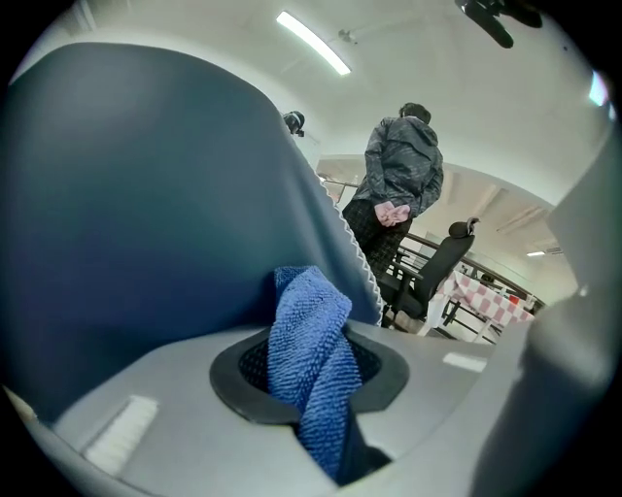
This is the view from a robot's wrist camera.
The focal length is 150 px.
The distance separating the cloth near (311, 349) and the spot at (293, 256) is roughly 64 mm.
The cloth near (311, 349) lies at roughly 69 mm from the camera.
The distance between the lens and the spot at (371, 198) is 664 mm.
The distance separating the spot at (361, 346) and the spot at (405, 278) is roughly 956 mm.
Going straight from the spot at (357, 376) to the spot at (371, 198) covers 731 mm.
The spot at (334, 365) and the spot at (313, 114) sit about 3556 mm from each other.
